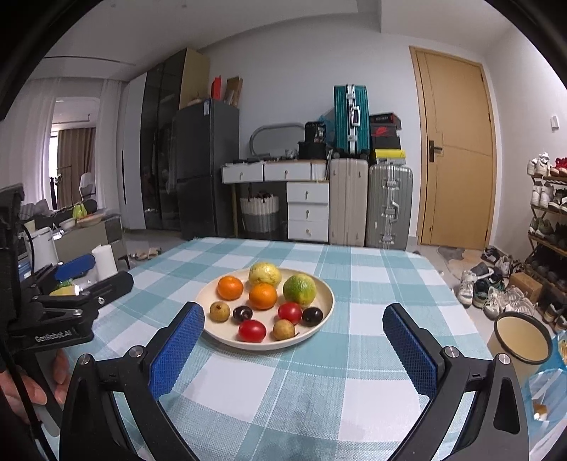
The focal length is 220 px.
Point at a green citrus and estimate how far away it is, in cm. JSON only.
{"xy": [299, 290], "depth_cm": 28.7}
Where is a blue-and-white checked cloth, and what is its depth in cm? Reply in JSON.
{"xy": [319, 390], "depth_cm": 17.5}
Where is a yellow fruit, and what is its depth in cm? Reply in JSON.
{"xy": [265, 273], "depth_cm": 33.3}
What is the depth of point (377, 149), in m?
1.531
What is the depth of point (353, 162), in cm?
150.1
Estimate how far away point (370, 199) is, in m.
1.555
